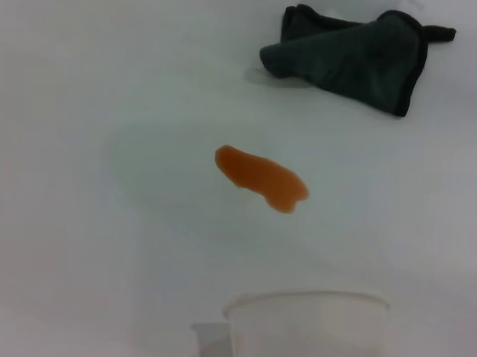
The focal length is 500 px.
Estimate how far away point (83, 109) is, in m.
0.32
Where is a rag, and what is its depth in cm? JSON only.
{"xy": [354, 57], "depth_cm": 35.9}
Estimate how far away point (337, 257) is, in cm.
28.6
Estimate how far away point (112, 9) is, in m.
0.39
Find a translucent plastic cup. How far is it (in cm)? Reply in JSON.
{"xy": [305, 316], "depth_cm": 26.0}
